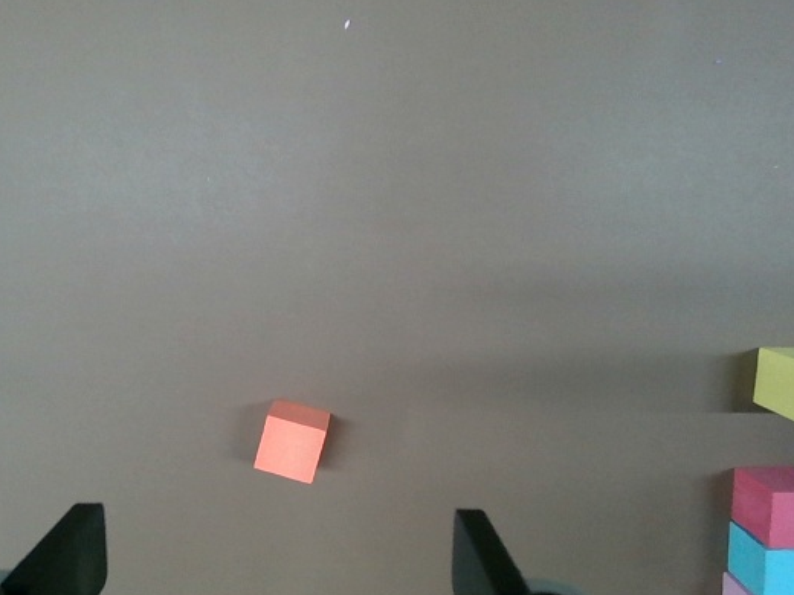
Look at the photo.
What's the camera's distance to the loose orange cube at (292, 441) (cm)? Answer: The depth is 59.9 cm.
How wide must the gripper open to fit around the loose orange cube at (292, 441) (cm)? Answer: That'd be about 6.5 cm.
